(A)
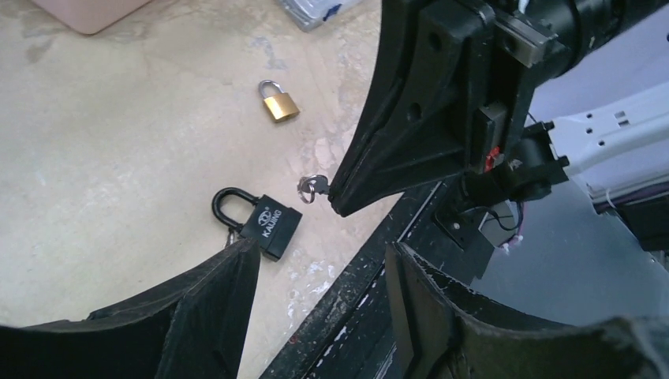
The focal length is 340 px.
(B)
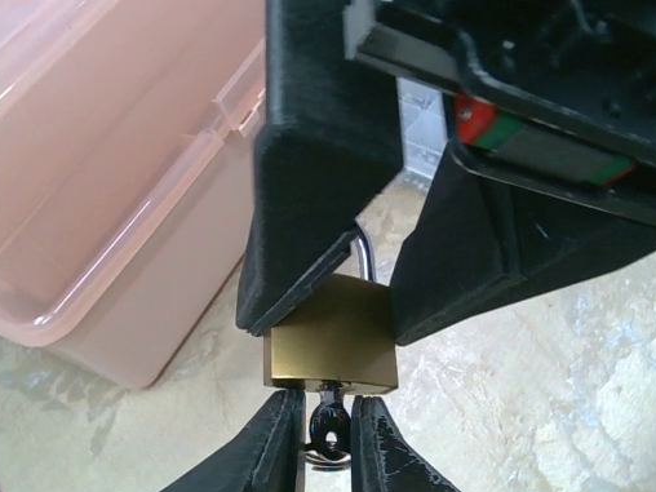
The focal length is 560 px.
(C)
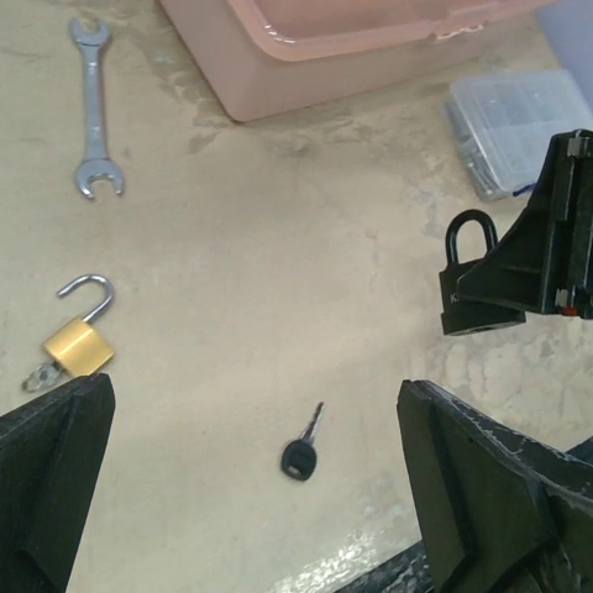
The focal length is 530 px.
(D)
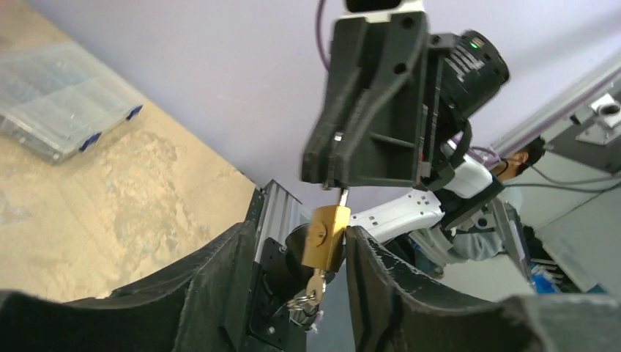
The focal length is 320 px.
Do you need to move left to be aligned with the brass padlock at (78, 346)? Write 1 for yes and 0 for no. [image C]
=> 1
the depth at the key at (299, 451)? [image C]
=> From where the picture was taken, the key at (299, 451) is about 398 millimetres away.
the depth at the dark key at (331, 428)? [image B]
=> Relative to the camera, the dark key at (331, 428) sits at a depth of 127 millimetres.
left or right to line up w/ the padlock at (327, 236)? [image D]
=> Horizontally, the padlock at (327, 236) is offset from the gripper to the right.
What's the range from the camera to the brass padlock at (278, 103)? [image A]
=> The range from the camera to the brass padlock at (278, 103) is 416 millimetres.
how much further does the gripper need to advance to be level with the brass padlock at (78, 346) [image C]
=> The approach depth from the fingertips to the brass padlock at (78, 346) is about 133 millimetres.
